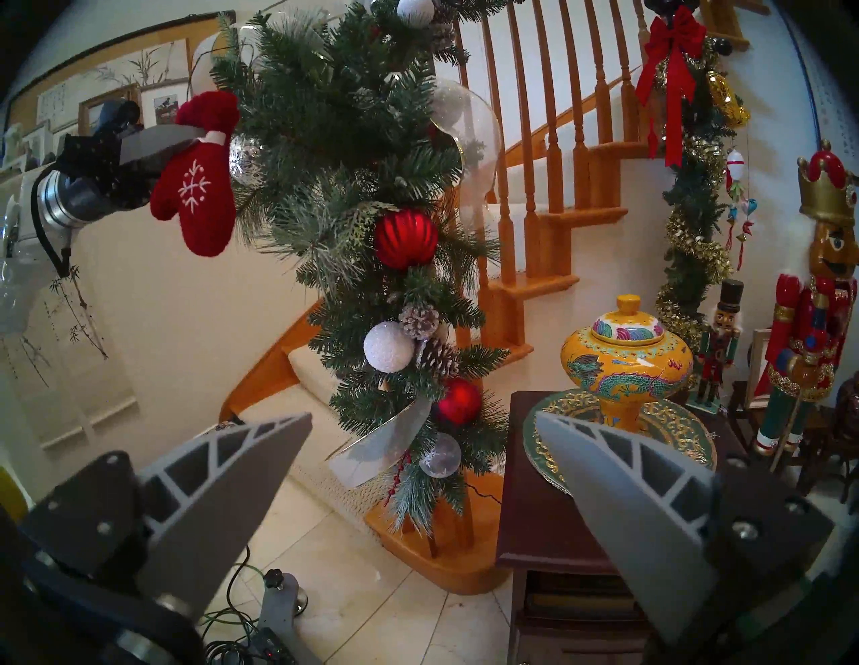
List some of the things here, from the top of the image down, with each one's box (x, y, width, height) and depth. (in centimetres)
1. white ball ornament: [397, 0, 38, 28], 49.6 cm
2. silver ball ornament: [229, 134, 34, 53], 40.0 cm
3. shiny red ball ornament: [375, 209, 63, 61], 35.9 cm
4. small nutcracker figurine: [688, 279, 56, 135], 40.3 cm
5. yellow porcelain jar: [560, 295, 133, 138], 32.6 cm
6. pine cone: [399, 305, 40, 35], 38.7 cm
7. white ball ornament: [363, 321, 52, 52], 41.8 cm
8. pine cone: [415, 338, 44, 40], 42.5 cm
9. shiny red ball ornament: [436, 377, 46, 48], 48.6 cm
10. green decorative plate: [523, 388, 194, 106], 43.2 cm
11. white ball ornament: [419, 433, 42, 45], 55.1 cm

